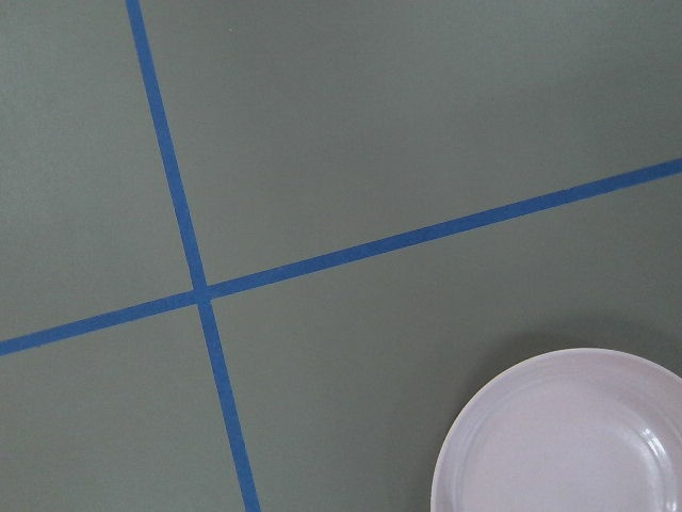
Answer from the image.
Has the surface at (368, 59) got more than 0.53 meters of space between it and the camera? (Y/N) N
